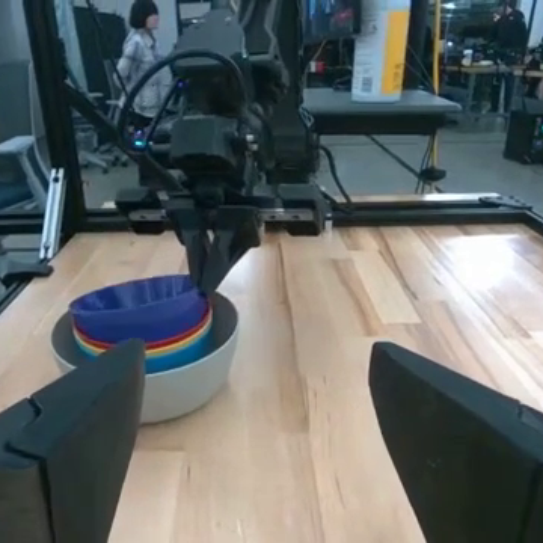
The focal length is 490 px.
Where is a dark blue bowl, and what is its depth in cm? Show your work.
Pixel: (150, 309)
Edges: (75, 322), (205, 300)
Size in the image = √((205 − 75)² + (322 − 300)²) = 132 px
Physical size ≈ 10.4 cm
Distance = focal length × physical size / size in the image = 490 × 10.4 / 132 = 38.6 cm
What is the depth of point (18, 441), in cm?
6.2
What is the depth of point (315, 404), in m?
0.400
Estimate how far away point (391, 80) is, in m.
1.090
